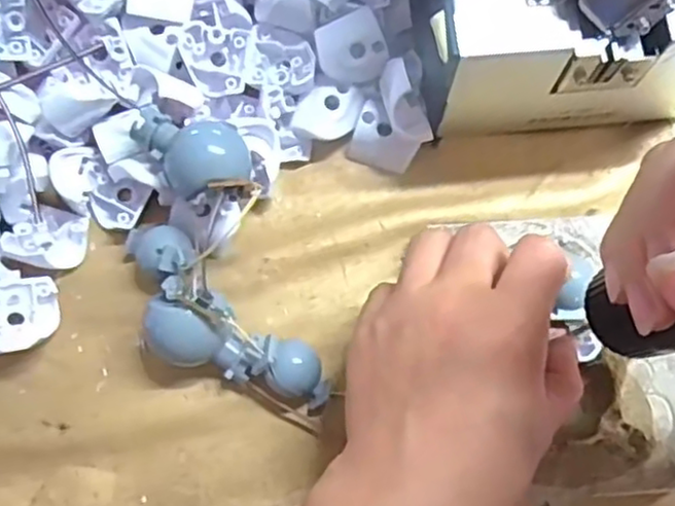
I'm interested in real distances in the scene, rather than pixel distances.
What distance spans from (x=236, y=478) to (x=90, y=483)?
0.06 metres

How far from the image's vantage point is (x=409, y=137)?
1.073 feet

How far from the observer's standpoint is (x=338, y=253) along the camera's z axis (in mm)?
334

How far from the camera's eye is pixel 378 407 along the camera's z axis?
234 mm

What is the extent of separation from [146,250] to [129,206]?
0.109ft

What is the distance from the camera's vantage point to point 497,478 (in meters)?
0.22

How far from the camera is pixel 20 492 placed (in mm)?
308

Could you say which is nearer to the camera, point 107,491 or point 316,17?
point 107,491

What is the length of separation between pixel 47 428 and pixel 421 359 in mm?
179

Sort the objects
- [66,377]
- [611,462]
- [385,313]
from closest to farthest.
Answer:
[385,313]
[611,462]
[66,377]

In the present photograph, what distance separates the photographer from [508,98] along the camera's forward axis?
0.36 m

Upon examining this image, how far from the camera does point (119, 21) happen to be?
13.34 inches

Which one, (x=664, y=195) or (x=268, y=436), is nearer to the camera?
(x=664, y=195)

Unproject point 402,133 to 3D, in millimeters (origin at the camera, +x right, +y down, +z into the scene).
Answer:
(30, -55, 326)

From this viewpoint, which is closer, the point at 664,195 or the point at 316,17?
the point at 664,195

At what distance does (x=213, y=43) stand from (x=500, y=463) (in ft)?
0.76

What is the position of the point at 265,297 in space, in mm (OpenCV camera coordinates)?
(-33, 21, 328)

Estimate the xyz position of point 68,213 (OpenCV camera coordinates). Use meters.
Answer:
(-0.126, -0.019, 0.336)

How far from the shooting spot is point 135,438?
312mm

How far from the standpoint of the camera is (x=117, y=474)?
310mm

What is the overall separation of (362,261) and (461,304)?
0.10 meters

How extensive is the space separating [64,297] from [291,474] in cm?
13.2

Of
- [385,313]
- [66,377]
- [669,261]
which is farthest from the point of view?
[66,377]
